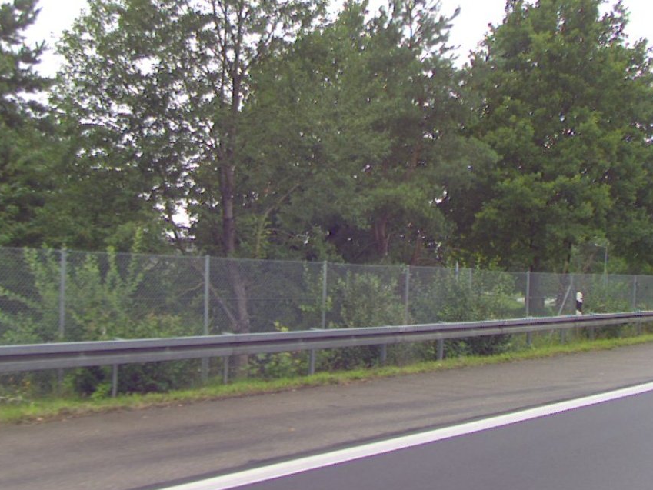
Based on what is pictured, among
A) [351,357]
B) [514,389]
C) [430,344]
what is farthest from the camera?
[430,344]

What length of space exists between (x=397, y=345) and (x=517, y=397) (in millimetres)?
4681

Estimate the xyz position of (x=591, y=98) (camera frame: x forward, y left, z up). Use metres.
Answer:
(28.53, -9.19, 4.93)

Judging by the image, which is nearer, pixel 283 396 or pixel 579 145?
pixel 283 396

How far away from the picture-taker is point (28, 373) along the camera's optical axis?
30.8 feet

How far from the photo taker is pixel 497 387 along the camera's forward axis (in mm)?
11845

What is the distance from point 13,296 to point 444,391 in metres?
6.07

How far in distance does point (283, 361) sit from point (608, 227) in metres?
21.1

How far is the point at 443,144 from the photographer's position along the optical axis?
2134cm

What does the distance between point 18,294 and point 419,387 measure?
594 cm

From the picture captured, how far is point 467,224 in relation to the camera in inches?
1211

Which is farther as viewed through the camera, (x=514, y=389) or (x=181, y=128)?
(x=181, y=128)

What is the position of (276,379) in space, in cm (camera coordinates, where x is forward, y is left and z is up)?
(1189, 80, -203)

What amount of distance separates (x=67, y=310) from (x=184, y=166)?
8.27m

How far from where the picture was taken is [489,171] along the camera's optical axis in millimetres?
28058

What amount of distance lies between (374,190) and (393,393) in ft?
32.1

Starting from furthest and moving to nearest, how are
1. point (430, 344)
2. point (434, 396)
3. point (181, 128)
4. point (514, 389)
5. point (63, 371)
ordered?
point (430, 344) > point (181, 128) > point (514, 389) > point (434, 396) > point (63, 371)

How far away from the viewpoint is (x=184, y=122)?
15.2 meters

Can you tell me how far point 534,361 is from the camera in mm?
15772

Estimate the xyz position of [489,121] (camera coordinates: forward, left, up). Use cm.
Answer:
(2920, -586, 430)

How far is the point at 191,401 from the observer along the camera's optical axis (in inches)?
379

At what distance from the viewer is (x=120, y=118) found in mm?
15365
